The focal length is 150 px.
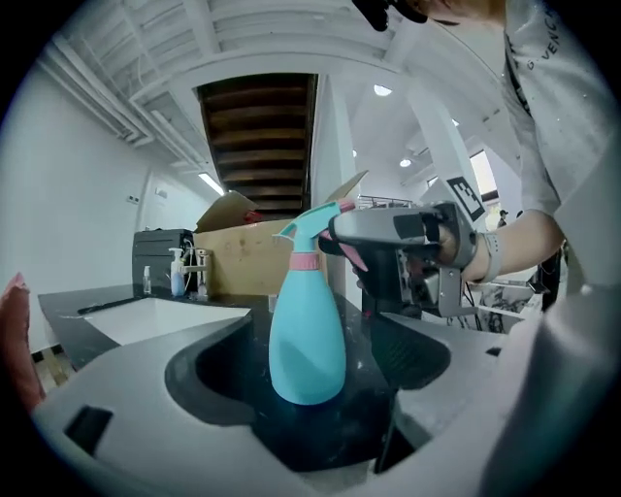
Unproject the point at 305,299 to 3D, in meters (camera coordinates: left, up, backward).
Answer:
(0.006, -0.046, -0.125)

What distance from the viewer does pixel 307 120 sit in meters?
1.336

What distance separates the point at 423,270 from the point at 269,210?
8.064 feet

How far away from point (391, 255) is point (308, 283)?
107 mm

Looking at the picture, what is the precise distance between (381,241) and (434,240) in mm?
60

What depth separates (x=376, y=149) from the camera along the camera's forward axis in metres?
4.550

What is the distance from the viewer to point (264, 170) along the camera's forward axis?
184.0cm

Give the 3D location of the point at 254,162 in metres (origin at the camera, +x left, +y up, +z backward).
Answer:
(0.750, 1.102, -1.678)

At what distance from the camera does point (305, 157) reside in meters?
1.641

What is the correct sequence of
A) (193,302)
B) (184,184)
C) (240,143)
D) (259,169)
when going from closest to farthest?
(193,302)
(240,143)
(259,169)
(184,184)

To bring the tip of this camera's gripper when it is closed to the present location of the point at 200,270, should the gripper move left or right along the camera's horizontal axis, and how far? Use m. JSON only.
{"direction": "left", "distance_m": 0.376}

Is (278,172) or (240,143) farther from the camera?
(278,172)

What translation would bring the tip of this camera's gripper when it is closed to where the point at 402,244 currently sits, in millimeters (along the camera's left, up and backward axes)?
(-62, 56, 6)

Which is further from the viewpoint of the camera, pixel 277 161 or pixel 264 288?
pixel 277 161

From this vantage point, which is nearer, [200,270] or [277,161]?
[200,270]

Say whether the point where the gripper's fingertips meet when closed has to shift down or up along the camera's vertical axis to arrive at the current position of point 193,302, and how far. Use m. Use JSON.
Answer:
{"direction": "down", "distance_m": 0.127}

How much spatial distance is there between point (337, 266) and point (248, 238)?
57.6 cm

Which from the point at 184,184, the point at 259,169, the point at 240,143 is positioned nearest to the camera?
the point at 240,143

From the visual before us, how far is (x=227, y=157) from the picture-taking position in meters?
1.577

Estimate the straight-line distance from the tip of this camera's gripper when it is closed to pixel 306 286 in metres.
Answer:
0.030

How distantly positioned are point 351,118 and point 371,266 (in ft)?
16.196

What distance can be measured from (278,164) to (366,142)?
4.193 metres

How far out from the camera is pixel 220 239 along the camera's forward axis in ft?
1.588

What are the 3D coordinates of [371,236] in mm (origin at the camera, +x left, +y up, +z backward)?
(-44, 8, -105)

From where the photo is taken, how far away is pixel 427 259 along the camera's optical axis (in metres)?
0.138

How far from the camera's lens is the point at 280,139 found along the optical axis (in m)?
1.487

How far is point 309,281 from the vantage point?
0.132 m
